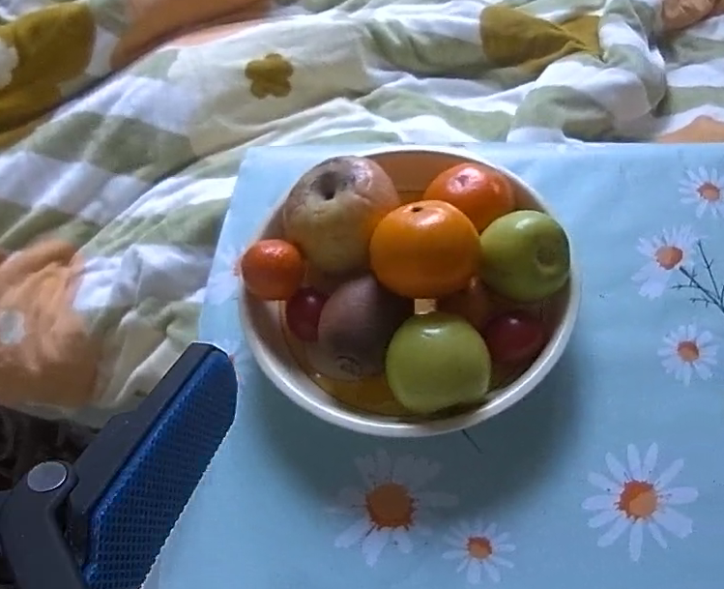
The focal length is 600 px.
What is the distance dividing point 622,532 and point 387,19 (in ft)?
2.377

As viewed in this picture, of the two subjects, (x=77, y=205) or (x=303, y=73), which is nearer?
(x=77, y=205)

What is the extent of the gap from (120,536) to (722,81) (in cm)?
90.2

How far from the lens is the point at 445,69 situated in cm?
76.1

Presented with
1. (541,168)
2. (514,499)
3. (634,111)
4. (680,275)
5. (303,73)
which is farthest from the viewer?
(303,73)

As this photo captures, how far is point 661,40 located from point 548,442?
756mm

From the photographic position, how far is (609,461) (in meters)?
0.302

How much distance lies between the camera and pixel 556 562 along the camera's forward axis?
0.278 m

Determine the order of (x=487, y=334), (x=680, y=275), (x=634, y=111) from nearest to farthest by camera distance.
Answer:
(x=487, y=334) < (x=680, y=275) < (x=634, y=111)

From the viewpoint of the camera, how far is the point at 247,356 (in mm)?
366

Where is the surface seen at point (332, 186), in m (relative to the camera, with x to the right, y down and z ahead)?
(-0.018, -0.063, 0.350)

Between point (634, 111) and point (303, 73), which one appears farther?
point (303, 73)

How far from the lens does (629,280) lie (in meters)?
0.359

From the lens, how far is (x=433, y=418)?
30.2 centimetres

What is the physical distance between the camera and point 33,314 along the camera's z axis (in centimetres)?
63.5

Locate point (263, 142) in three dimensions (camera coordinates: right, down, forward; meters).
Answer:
(-0.131, -0.190, 0.747)

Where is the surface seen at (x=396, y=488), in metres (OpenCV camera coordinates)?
(0.015, 0.106, 0.312)

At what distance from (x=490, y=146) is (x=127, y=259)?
41.7 cm

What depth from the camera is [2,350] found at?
626 millimetres

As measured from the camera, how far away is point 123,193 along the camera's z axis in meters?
0.712

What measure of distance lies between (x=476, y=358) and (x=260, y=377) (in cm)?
13.5

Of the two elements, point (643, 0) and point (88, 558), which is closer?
point (88, 558)

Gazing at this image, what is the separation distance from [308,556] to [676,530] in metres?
0.194
